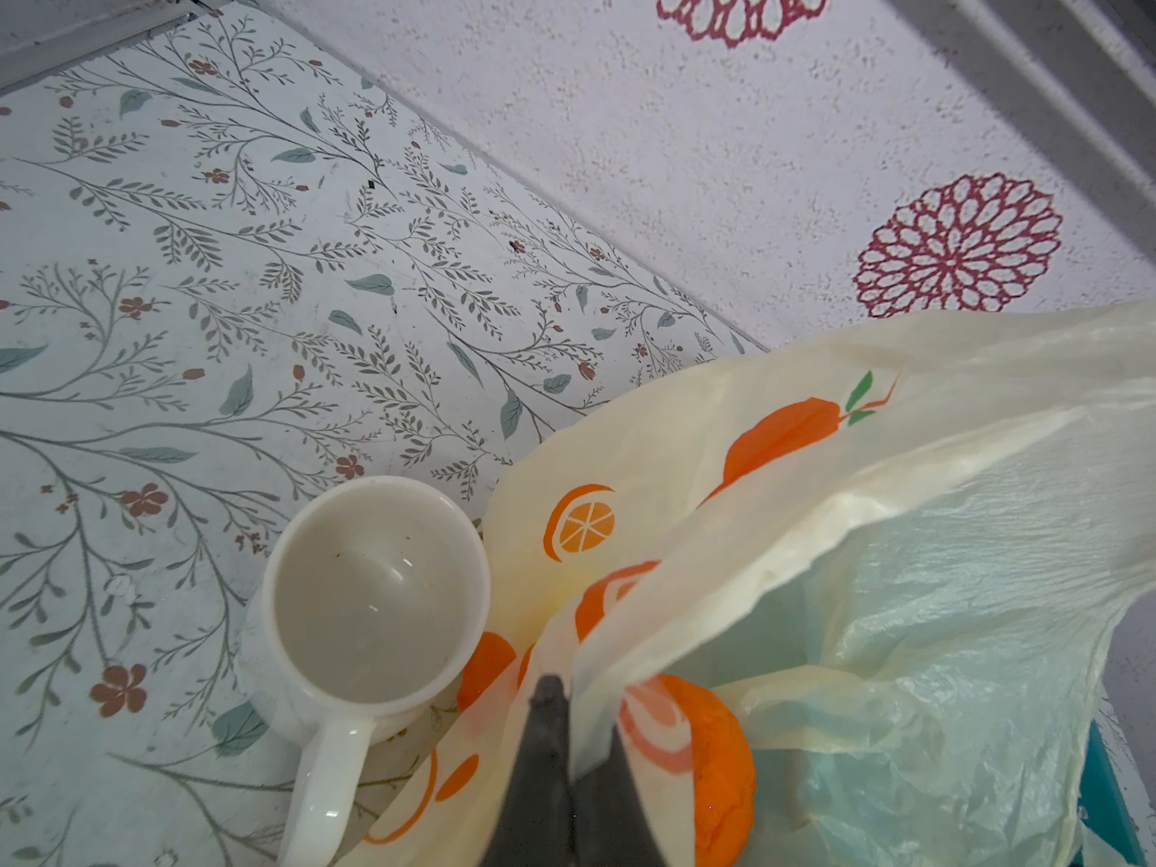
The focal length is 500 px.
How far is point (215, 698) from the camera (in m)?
0.214
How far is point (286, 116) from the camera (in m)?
0.393
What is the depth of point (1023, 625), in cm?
19.0
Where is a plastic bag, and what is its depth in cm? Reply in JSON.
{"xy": [926, 616], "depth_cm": 20.0}
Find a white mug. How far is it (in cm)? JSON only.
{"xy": [370, 604], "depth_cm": 25.3}
